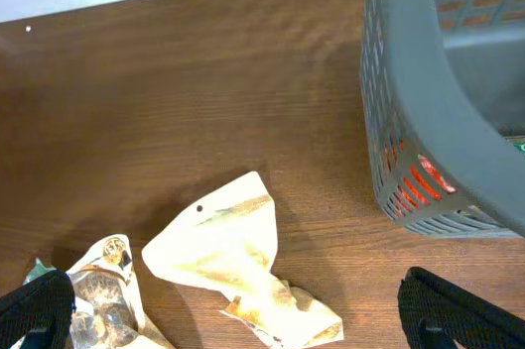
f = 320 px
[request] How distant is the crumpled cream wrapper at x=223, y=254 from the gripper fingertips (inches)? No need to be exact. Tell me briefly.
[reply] Close to 10 inches.
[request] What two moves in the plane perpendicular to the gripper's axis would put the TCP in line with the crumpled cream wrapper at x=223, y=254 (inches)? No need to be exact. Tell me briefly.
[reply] Move 1 inch to the left and 6 inches down.
